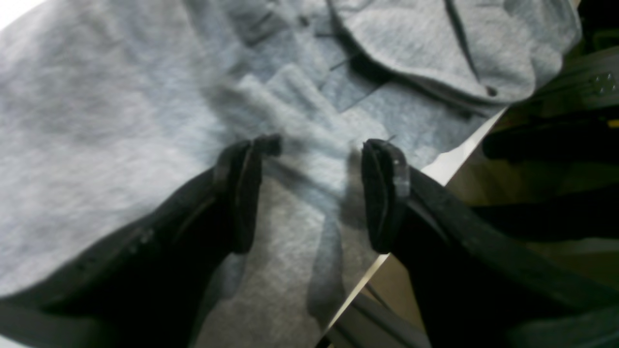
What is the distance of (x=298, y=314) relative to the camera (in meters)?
0.130

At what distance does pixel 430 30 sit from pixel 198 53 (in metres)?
0.130

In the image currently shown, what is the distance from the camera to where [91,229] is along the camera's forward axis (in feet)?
0.360

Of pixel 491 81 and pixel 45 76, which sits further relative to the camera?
pixel 491 81

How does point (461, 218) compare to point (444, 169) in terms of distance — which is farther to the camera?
point (444, 169)

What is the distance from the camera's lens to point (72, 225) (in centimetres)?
10.9

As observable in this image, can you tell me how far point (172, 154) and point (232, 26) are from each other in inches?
2.69

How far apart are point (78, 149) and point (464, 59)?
0.690 feet

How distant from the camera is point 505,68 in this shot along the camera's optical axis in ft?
0.531

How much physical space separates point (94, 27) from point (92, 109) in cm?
3.5

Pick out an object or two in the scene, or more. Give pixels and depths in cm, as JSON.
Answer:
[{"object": "shirt", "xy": [120, 120], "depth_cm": 11.9}]

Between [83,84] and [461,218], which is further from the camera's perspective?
[83,84]

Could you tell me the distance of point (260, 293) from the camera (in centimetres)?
12.5

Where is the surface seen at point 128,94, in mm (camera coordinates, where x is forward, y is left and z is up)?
(120, 85, 38)

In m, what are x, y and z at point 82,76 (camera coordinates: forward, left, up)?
(0.112, 0.101, 0.044)

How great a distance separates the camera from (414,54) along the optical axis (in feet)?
0.488

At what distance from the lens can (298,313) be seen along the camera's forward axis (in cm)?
13.0

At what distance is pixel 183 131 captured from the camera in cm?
12.7
